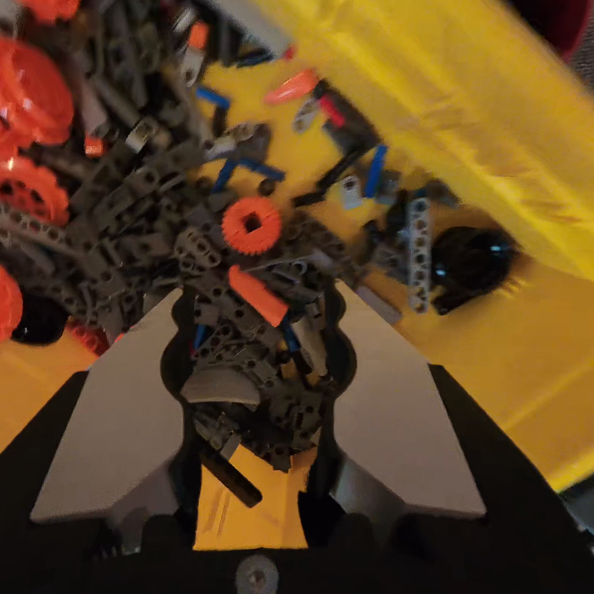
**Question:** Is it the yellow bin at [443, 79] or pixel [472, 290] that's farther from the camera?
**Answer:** Pixel [472, 290]

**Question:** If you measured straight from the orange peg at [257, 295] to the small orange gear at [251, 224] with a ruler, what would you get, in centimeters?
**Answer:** 3.6 cm

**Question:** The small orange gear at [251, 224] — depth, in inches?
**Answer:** 7.4 in

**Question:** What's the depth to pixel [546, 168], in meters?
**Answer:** 0.112 m

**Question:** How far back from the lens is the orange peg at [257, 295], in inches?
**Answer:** 7.4 in

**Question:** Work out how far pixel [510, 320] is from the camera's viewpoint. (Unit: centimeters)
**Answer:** 17.5 cm

